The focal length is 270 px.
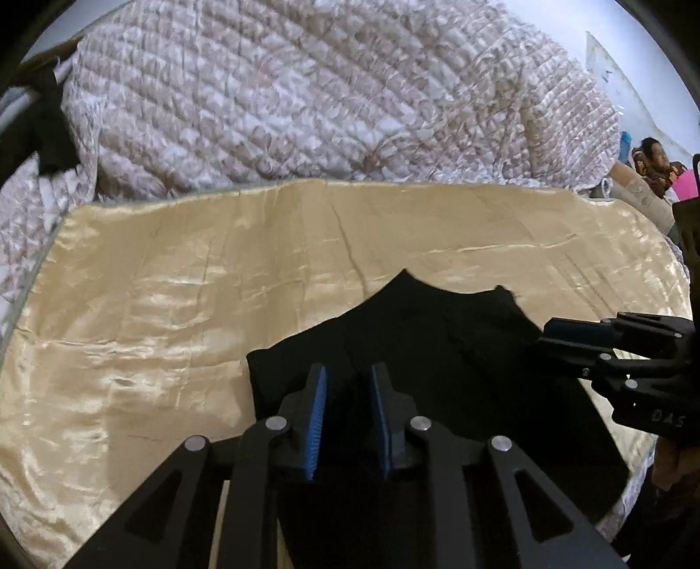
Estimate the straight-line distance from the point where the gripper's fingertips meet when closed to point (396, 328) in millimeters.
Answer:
53

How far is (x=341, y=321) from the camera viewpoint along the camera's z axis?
175 mm

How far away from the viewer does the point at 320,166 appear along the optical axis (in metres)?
0.372

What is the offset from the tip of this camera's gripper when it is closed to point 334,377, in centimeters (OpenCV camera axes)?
(-0.6, 0.8, 1.4)

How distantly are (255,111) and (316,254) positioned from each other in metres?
0.257

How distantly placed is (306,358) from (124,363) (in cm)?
15.2

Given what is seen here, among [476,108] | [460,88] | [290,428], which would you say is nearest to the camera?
[290,428]

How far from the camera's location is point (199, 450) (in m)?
0.060

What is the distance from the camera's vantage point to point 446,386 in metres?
0.144

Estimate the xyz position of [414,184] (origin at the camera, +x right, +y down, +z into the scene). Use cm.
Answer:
(10.6, -17.8, 37.9)

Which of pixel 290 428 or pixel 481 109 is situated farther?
pixel 481 109

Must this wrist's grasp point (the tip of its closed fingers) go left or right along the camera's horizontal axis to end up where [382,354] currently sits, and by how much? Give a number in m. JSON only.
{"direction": "right", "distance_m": 0.022}

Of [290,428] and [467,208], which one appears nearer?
[290,428]

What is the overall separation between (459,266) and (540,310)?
0.095 metres

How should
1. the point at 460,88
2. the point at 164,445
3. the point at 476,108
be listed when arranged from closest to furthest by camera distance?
the point at 164,445 < the point at 460,88 < the point at 476,108

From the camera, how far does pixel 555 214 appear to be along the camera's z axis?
351mm

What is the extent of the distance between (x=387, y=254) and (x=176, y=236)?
0.234 metres

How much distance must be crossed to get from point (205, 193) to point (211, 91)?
0.531 ft

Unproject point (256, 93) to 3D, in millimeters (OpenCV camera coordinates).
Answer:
(-131, -302, 289)

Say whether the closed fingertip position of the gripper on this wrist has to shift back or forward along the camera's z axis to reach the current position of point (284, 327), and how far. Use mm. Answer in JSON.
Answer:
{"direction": "forward", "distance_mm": 62}

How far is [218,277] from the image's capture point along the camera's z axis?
9.16 inches

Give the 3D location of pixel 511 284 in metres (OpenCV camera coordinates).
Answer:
(0.166, -0.016, 0.233)

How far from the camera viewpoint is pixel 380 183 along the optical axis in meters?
0.376

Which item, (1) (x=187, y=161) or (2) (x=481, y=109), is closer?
(1) (x=187, y=161)

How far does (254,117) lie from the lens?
1.006 ft

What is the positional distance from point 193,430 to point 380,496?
4.66 inches

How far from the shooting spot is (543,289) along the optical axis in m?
0.231
